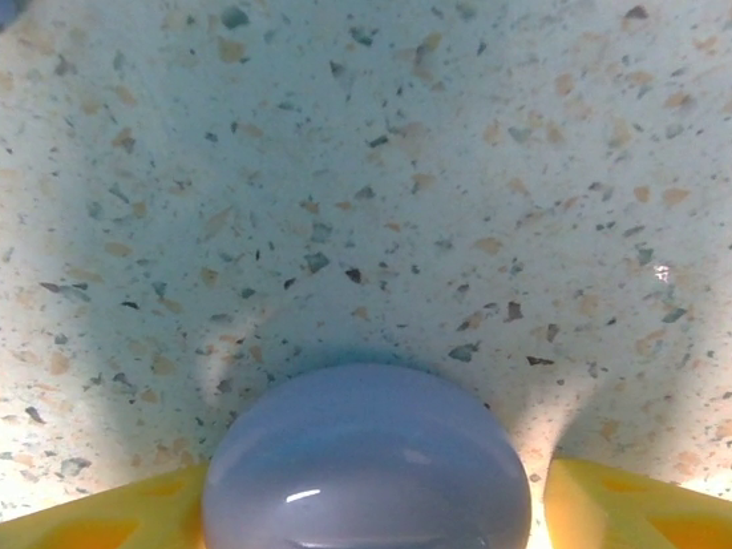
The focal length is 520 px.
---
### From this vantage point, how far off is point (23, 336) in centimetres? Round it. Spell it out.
Eight centimetres.

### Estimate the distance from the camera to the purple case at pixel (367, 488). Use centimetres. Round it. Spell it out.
Seven centimetres.

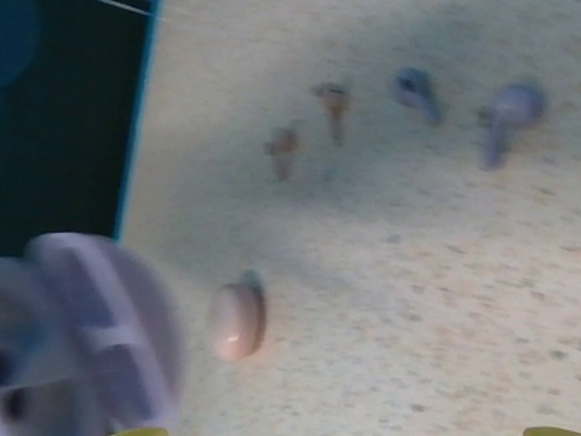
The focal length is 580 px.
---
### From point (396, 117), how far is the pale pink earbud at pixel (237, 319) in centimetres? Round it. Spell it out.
Sixteen centimetres.

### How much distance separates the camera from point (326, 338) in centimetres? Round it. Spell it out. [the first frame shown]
Eight centimetres.

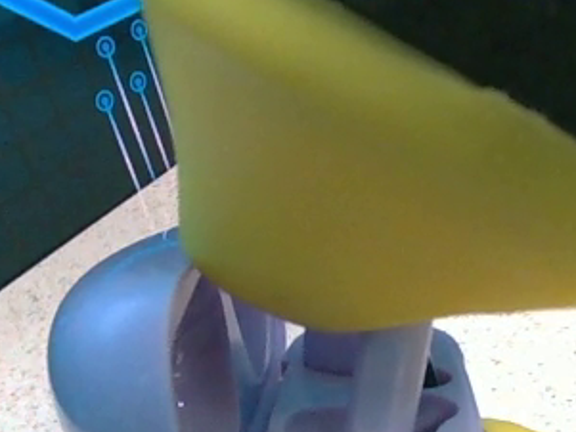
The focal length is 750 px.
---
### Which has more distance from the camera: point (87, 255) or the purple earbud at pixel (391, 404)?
Point (87, 255).

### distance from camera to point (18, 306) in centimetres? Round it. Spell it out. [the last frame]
Fifty-five centimetres.

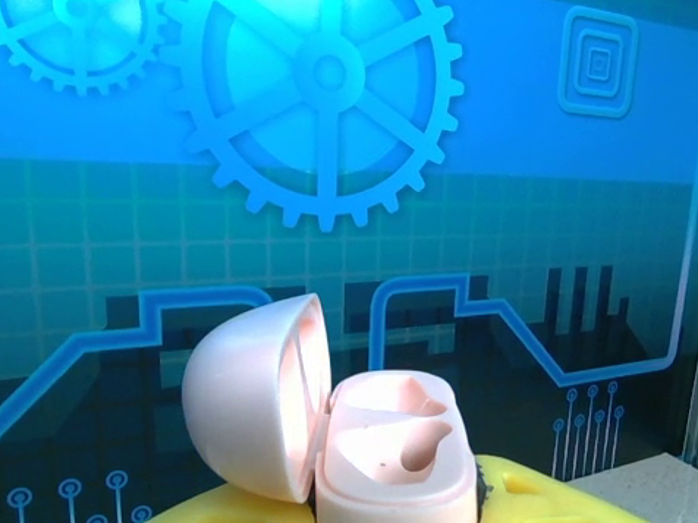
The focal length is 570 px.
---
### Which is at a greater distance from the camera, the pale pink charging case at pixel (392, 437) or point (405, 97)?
Point (405, 97).

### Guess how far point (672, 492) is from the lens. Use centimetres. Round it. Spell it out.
Seventy-one centimetres.

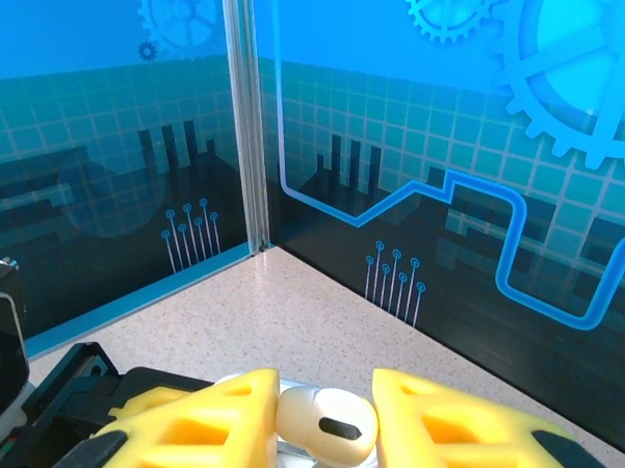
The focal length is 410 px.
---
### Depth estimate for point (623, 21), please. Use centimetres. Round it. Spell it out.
Thirty-eight centimetres.

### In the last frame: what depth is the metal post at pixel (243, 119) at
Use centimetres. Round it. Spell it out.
Eighty-three centimetres.

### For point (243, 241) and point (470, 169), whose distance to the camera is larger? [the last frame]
Point (243, 241).

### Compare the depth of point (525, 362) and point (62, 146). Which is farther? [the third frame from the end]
Point (62, 146).

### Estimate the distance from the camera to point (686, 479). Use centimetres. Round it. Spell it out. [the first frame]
Nine centimetres.

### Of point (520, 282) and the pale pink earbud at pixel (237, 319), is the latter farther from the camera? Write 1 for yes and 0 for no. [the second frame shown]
1

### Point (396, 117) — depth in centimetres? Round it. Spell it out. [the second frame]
Twenty-seven centimetres.

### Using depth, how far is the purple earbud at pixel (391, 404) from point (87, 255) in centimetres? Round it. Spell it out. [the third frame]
Fifty-five centimetres.

